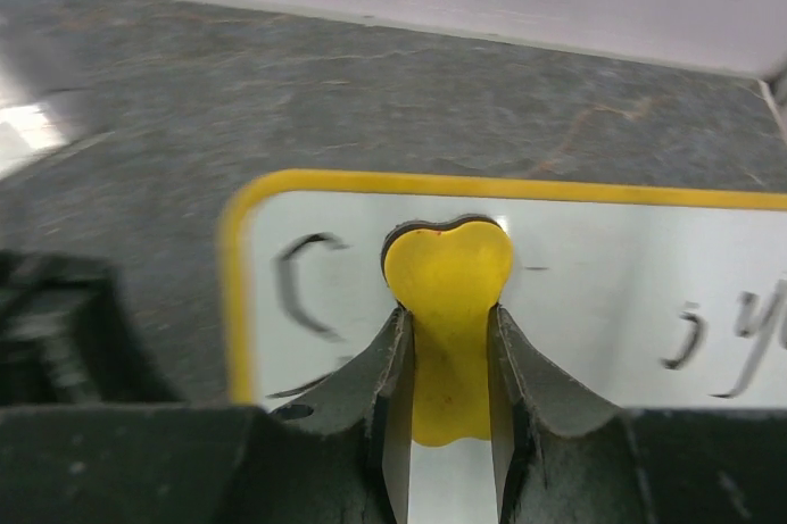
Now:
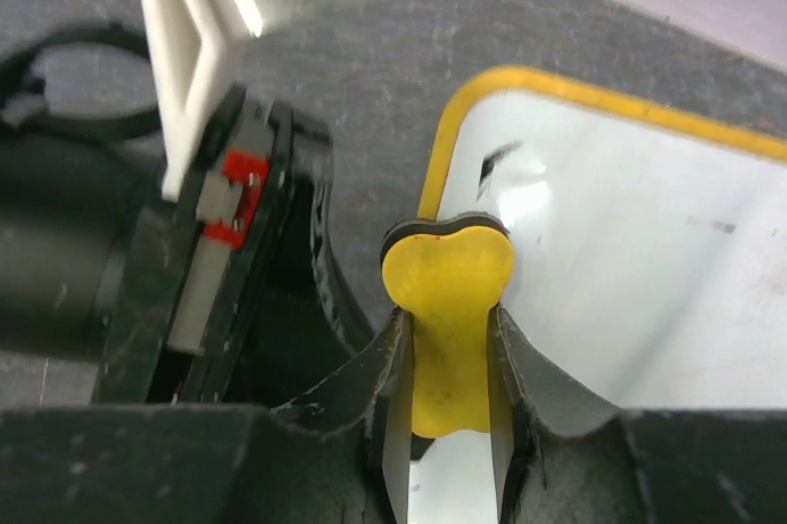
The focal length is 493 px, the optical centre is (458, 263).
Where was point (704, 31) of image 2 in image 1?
[527, 38]
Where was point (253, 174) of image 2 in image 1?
moved
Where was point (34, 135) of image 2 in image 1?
moved
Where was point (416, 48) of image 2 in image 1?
[253, 124]
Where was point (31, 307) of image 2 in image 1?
moved
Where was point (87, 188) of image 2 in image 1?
moved
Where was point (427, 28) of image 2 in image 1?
[259, 103]
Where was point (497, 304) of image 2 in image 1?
on the gripper
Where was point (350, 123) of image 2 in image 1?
[201, 212]
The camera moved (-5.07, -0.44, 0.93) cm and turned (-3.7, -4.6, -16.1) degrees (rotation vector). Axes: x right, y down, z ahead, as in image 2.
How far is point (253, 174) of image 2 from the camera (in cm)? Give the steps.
In image 1: it moved, so can't triangulate
Depth ≈ 9.7 cm
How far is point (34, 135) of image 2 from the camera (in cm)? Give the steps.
In image 1: it moved, so can't triangulate
Depth ≈ 10.9 cm
